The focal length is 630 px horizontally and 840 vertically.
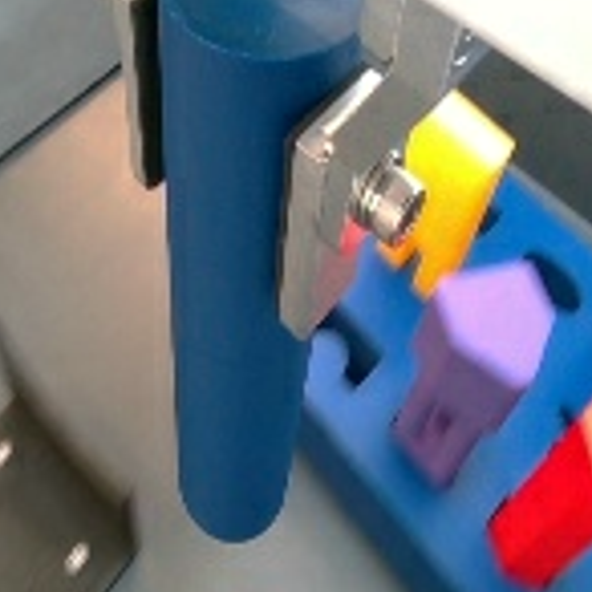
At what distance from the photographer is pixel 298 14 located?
0.373 feet

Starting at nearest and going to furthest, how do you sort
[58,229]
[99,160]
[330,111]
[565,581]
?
[330,111]
[565,581]
[58,229]
[99,160]

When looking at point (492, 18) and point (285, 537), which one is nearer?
point (492, 18)

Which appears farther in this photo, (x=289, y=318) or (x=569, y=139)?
(x=569, y=139)

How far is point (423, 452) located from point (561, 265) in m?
0.171

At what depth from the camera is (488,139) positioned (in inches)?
14.88

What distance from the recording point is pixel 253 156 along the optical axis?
0.388ft

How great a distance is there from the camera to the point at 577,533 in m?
0.325

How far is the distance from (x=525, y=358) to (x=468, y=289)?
0.036 m

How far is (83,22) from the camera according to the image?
55.9 centimetres

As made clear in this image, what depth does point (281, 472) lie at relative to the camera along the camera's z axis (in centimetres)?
20.1

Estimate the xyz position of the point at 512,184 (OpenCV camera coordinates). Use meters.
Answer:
(0.164, -0.063, 0.515)

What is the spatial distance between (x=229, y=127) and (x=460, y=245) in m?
0.319

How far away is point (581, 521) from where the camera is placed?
317 mm

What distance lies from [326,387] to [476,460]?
0.097m

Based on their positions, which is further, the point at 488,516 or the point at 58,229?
the point at 58,229

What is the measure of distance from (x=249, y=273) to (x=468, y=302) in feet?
0.687

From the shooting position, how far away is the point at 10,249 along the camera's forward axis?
0.476m

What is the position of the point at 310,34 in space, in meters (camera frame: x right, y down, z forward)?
(0.002, -0.033, 0.111)

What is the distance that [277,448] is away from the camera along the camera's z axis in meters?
0.186

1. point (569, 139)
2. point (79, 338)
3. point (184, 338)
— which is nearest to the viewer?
point (184, 338)

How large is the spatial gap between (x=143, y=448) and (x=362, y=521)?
15.0 centimetres

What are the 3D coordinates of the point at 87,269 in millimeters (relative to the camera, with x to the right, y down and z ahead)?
(-163, -16, 479)
